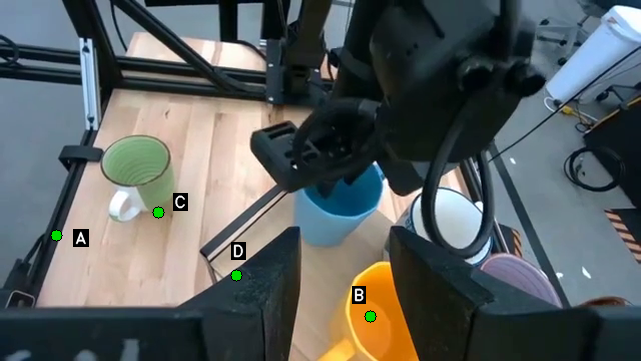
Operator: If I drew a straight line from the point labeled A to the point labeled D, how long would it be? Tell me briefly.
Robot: Around 21.5 inches.
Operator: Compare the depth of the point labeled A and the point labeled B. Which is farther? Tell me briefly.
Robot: The point labeled A, it's more distant.
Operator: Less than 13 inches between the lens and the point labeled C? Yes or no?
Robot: no
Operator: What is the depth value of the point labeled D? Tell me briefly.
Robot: Looks like 2.8 inches.
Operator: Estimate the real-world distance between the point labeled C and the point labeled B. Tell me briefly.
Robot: Just about 14.5 inches.
